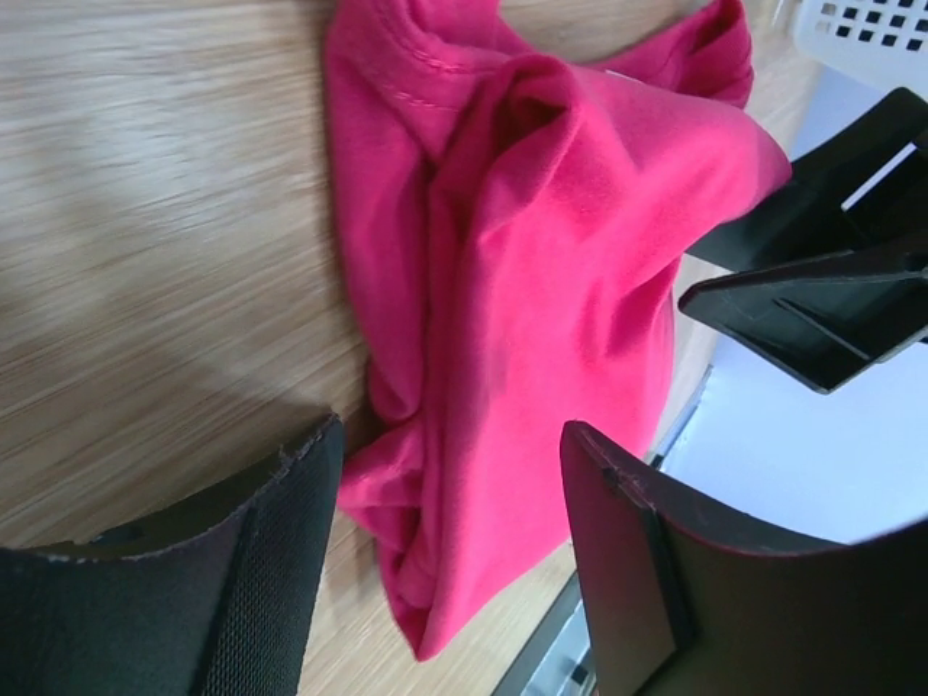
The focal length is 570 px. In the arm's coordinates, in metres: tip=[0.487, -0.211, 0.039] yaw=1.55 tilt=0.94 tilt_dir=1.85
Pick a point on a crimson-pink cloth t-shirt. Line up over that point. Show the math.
Crimson-pink cloth t-shirt: at (527, 195)
Where the gripper would land: (452, 420)
Offset right in the image ≈ 0.008 m
Offset up in the image ≈ 0.062 m
Image right, in the arm's axes = (cos(yaw), sin(yaw)) = (cos(1.55), sin(1.55)) = (0.021, 1.000)
Image up, in the arm's axes = (-sin(yaw), cos(yaw)) = (-1.000, 0.021)
Move = offset right × image right + offset up × image up = 0.008 × (0.021, 1.000) + 0.062 × (-1.000, 0.021) = (-0.062, 0.009) m
Goal = tip + move = (0.487, -0.211) + (-0.062, 0.009) = (0.425, -0.202) m
Length of the move = √((-0.062)² + 0.009²) = 0.063 m
Already lined up (within 0.02 m)? 0.063 ≥ 0.02, so no
